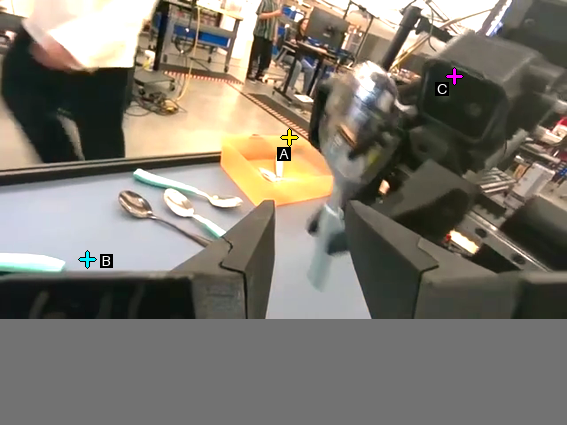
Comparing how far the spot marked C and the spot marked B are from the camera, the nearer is the spot marked C.
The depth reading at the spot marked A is 777 mm.
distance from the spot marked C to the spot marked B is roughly 415 mm
